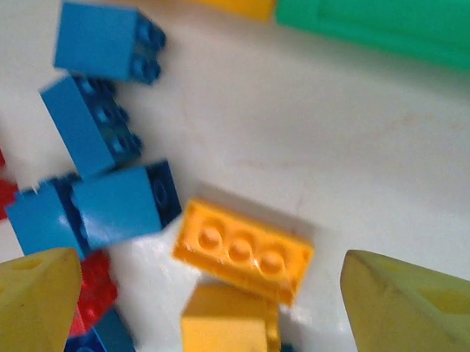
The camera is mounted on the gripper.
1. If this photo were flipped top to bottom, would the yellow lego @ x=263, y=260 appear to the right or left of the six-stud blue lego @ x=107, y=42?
Right.
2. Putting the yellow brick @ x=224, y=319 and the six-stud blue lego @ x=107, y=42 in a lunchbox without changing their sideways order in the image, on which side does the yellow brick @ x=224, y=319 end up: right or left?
Right.
